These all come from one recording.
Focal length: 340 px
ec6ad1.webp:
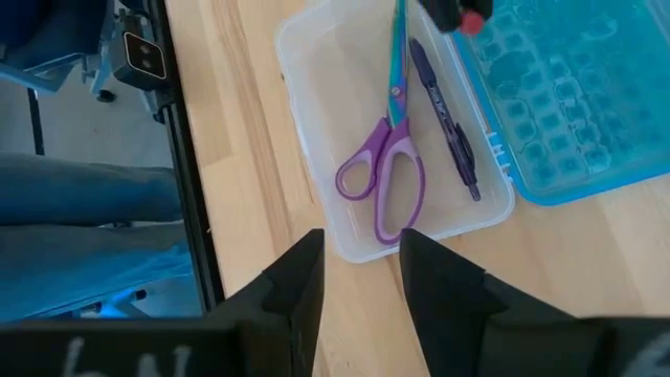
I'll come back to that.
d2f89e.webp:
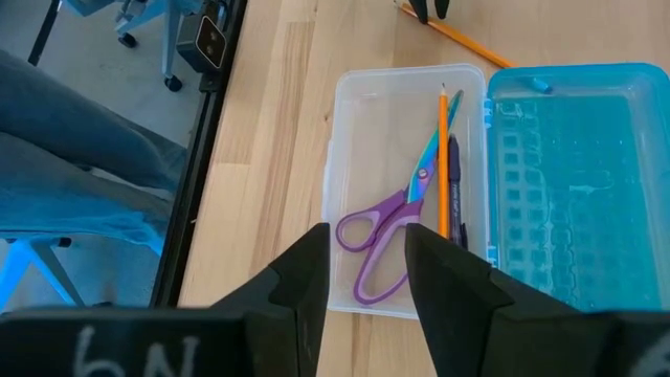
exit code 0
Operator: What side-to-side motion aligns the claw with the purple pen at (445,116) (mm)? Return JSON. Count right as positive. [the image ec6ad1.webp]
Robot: {"right_mm": 77}
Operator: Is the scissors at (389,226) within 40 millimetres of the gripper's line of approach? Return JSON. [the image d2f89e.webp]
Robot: {"estimate": false}
